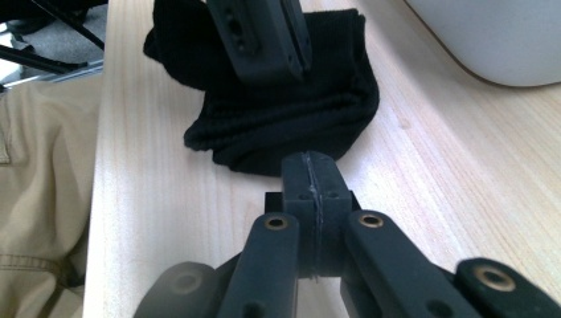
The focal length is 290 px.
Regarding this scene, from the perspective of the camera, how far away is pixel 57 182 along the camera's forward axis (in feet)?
0.882

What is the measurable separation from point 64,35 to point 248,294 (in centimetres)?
151.3

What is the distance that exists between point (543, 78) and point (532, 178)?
5.1 cm

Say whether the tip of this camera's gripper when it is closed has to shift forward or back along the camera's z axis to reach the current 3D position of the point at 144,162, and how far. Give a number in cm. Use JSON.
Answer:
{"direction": "forward", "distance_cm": 2.8}

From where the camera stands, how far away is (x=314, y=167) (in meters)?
0.087

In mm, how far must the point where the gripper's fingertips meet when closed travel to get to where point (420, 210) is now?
50

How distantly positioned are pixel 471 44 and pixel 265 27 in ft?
0.362

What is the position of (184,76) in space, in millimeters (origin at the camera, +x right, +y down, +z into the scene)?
(-39, -34, 118)

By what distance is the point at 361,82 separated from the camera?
10.7 centimetres

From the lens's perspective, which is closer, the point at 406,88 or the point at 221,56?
the point at 221,56

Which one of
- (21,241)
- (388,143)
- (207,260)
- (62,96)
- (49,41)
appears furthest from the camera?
(49,41)

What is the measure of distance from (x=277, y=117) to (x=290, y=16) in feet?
0.106

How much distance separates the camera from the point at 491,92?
0.469 ft

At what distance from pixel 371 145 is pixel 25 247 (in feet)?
1.059

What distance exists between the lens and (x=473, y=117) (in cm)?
13.6

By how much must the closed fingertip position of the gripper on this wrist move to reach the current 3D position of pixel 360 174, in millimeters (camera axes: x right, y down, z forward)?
(27, 0, 14)

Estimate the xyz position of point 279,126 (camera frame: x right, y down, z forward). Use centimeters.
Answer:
(0.0, -1.1, 10.1)

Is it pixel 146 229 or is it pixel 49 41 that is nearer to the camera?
pixel 146 229

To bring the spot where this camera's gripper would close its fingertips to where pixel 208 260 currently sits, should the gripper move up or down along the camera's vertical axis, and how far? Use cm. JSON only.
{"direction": "down", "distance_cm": 3.3}

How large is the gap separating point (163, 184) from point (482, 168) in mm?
141

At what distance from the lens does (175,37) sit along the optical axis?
0.112 metres

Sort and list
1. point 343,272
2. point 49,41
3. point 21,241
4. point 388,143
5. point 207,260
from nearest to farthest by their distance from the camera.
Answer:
1. point 343,272
2. point 207,260
3. point 388,143
4. point 21,241
5. point 49,41

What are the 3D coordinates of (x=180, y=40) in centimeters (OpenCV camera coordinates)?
(-3.9, -4.6, 11.2)

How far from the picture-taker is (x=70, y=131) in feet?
0.892

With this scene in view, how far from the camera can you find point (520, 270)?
10.2cm

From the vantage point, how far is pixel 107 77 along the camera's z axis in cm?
17.7
